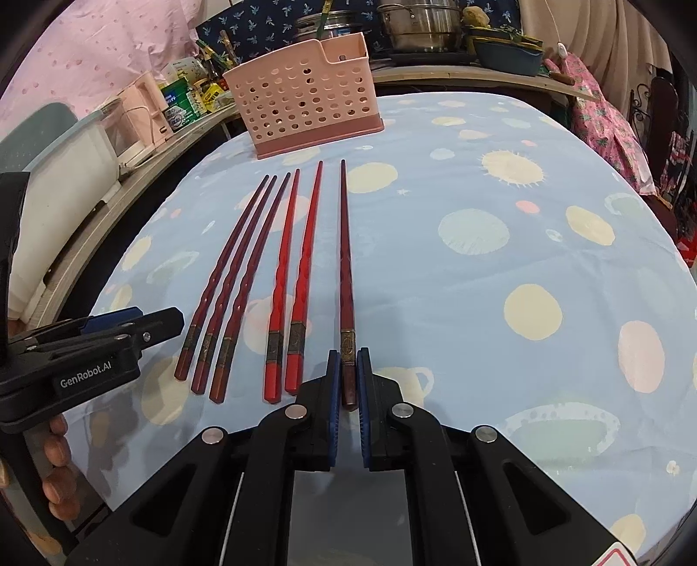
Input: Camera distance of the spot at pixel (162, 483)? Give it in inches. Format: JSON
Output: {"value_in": 1.7}
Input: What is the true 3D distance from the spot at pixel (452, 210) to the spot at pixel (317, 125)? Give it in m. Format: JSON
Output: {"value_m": 0.231}
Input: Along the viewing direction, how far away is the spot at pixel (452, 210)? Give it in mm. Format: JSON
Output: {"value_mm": 181}
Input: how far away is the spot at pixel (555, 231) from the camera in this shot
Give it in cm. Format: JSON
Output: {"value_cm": 14.6}
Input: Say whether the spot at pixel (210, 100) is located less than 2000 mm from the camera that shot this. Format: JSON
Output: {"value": true}
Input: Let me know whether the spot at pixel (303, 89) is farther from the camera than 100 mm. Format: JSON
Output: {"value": true}
